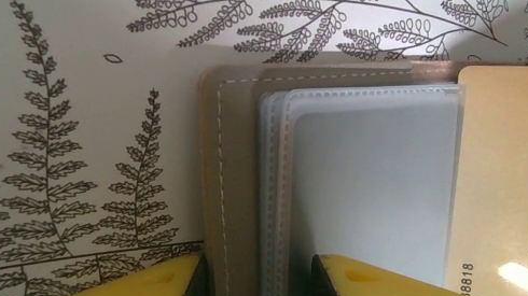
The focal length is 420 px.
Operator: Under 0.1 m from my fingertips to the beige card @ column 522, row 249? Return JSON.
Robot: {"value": true}
